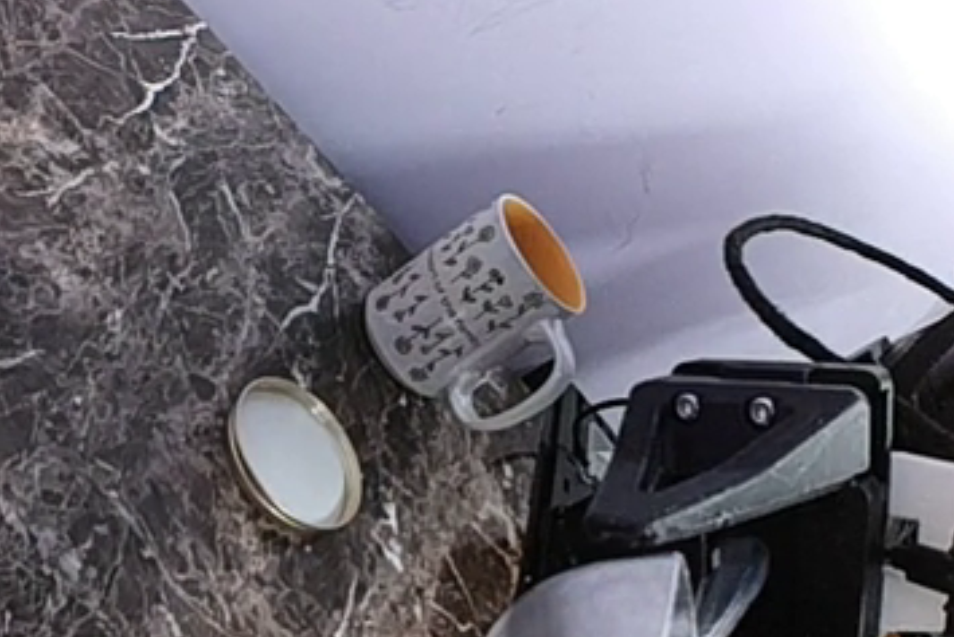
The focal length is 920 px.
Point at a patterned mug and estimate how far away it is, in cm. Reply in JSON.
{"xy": [468, 307], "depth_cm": 55.0}
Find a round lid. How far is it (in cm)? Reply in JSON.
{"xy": [294, 452], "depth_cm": 47.5}
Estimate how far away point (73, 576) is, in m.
0.337
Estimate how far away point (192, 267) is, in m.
0.483
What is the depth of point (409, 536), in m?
0.524
